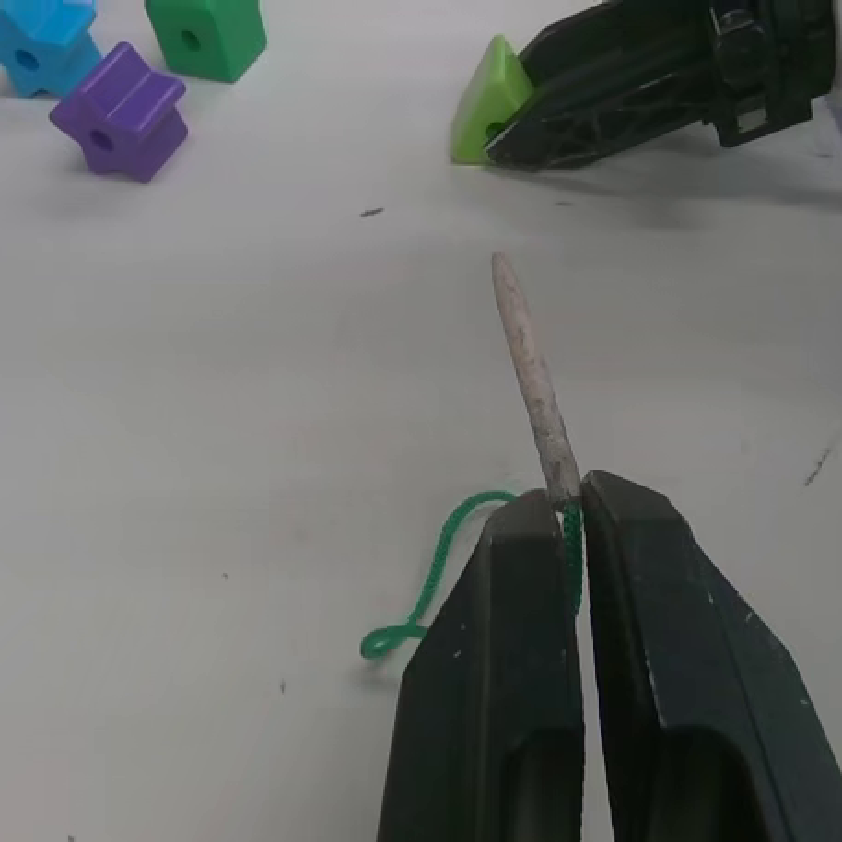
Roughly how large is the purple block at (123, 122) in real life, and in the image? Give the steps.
Actual span ≈ 3.8 cm
Opposite edges: (85, 159), (170, 77)
Span in pixels = √((170 − 85)² + (159 − 77)²) = 118 px
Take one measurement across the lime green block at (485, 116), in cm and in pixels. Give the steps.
Actual span ≈ 3.7 cm
Opposite edges: (461, 163), (516, 58)
Span in pixels = √((516 − 461)² + (163 − 58)²) = 119 px
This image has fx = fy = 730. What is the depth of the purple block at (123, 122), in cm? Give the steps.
Depth = focal length × actual span ÷ span in pixels = 730 × 3.8 ÷ 118 = 23.5 cm
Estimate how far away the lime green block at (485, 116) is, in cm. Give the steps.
Depth = focal length × actual span ÷ span in pixels = 730 × 3.7 ÷ 119 = 22.7 cm
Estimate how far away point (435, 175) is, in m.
0.241
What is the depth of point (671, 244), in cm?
22.5
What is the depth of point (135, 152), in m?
0.227
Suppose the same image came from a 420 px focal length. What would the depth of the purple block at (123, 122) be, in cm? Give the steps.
Depth = focal length × actual span ÷ span in pixels = 420 × 3.8 ÷ 118 = 13.5 cm
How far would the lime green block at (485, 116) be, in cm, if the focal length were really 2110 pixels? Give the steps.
Depth = focal length × actual span ÷ span in pixels = 2110 × 3.7 ÷ 119 = 65.6 cm
